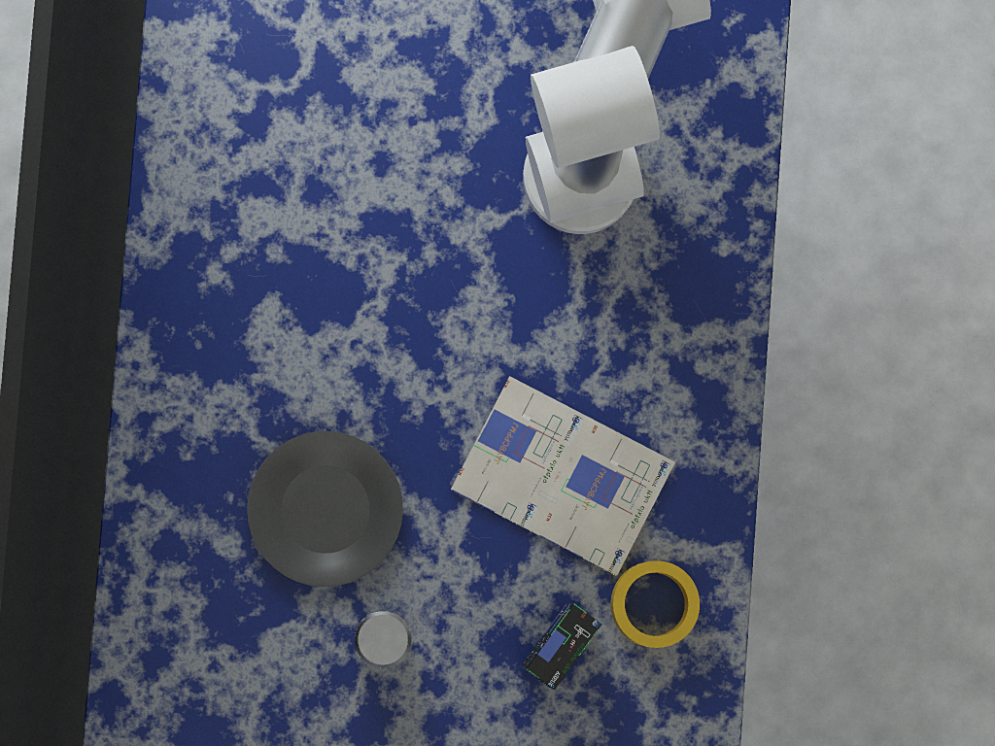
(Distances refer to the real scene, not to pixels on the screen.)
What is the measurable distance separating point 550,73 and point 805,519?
123.0cm

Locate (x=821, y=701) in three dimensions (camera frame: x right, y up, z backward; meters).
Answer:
(0.457, -0.464, -4.362)

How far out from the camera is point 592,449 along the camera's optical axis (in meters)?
3.725

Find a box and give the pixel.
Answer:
(561, 645)

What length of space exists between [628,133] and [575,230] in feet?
1.319

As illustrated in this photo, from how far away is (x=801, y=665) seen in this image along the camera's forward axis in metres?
4.366

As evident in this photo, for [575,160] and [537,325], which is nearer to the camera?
[575,160]

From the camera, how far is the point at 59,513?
12.176 feet

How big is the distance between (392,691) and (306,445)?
0.312 m

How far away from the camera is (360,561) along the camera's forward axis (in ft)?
12.142

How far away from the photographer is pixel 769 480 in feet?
14.386

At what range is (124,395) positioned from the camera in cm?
372.3

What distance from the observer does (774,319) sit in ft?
14.447

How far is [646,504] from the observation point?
3.721 meters

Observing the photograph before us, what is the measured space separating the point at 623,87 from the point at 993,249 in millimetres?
1252

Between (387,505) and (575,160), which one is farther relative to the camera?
(387,505)

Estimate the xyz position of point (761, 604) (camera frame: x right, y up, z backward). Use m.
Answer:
(0.373, -0.328, -4.371)

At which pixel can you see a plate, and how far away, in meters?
(325, 509), 3.715 meters
